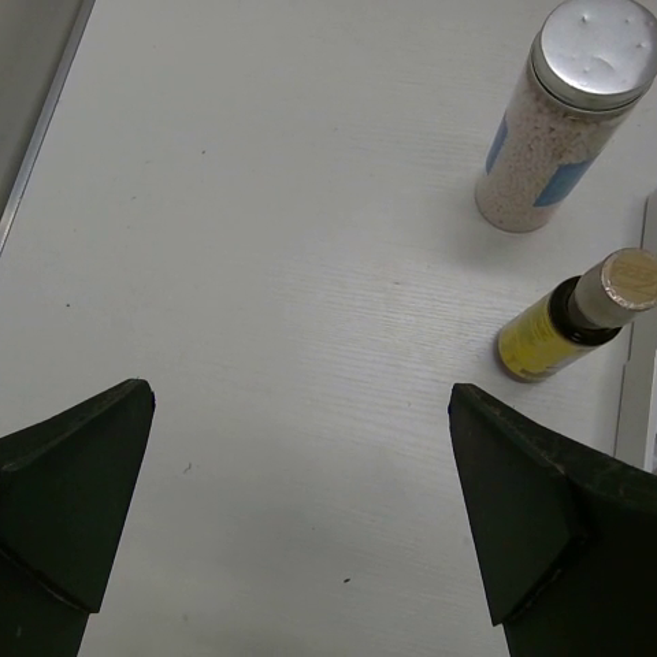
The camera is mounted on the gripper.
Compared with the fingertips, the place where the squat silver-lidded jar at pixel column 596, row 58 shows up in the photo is higher.
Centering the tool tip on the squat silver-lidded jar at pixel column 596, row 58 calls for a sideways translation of 0.133 metres to the right.
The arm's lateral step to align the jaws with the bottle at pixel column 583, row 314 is 0.125 metres to the right.
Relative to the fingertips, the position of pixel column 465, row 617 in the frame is lower.
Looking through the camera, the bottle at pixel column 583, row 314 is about 0.241 metres away.
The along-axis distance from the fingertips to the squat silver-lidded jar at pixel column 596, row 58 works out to 0.172 metres.
